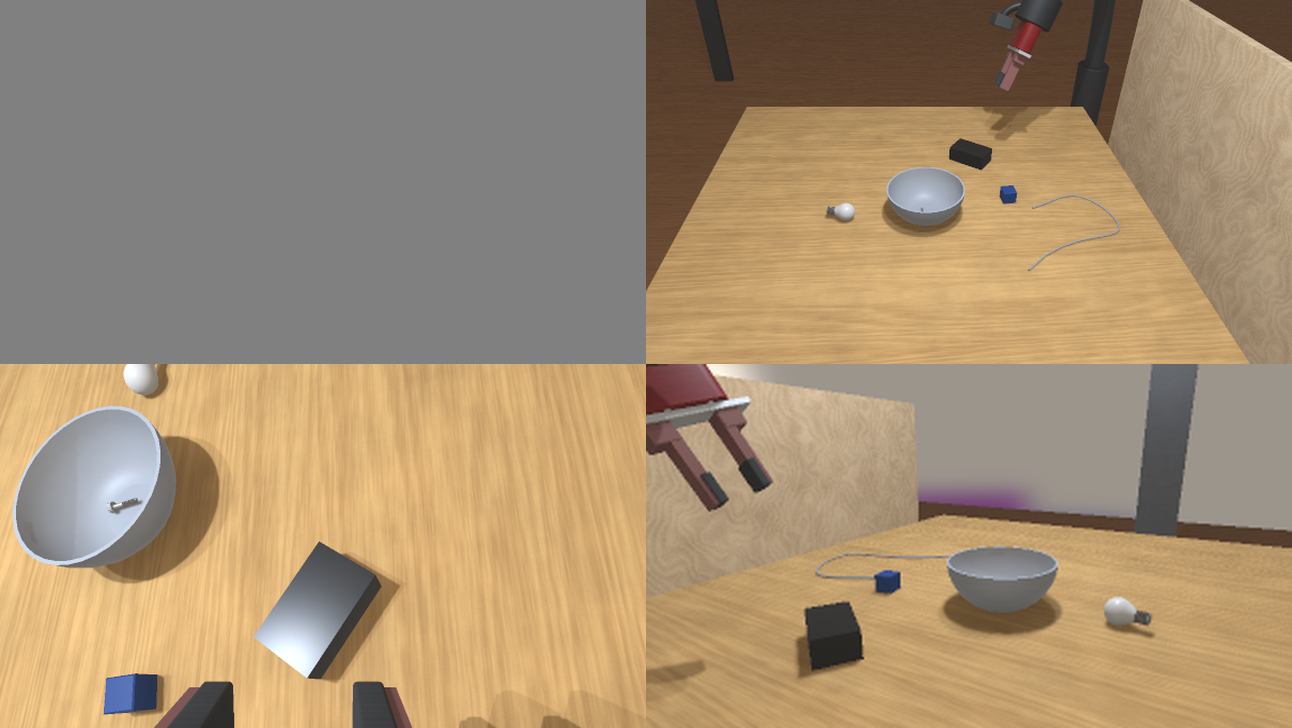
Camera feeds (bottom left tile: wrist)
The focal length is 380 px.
Q1. Which way in the onboard image, up or down, gets the tool pointing at the bowl at x=89, y=481?
A1. Up, as the camera sees it.

Q2. Find the depth of the bowl at x=89, y=481. Give it in millimeters. A rough figure will do.
A2. The depth is 337 mm.

Q3. Which direction along the image's vertical axis must the gripper shift to point at the bolt at x=116, y=507?
A3. Go up.

Q4. what sideways move puts the gripper in line with the bulb at x=143, y=372? Give it in millimeters. A rough figure will do.
A4. 164 mm left or so.

Q5. Suppose you drive the end effector forward by 80 mm. Would you still come up short of the block at x=318, y=611? Return a boolean.
A5. True

